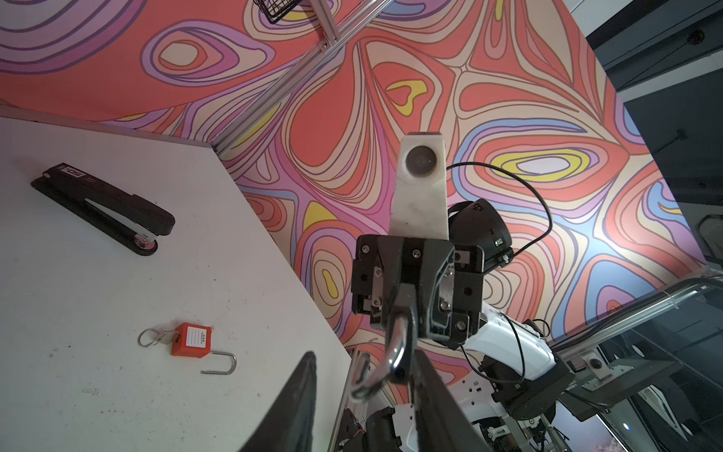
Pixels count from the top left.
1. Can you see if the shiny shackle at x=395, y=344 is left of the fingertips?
no
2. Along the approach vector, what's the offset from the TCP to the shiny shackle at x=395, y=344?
0.5 in
